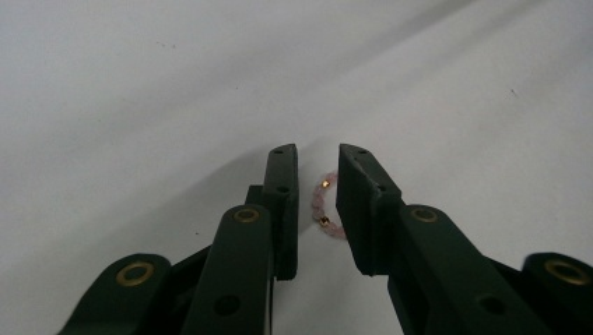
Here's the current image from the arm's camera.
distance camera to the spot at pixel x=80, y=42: 10.8 cm
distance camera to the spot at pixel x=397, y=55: 14.8 cm
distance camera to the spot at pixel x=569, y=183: 15.9 cm
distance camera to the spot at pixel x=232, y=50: 12.4 cm
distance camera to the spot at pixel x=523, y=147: 15.6 cm
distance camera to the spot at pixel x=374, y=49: 14.5 cm
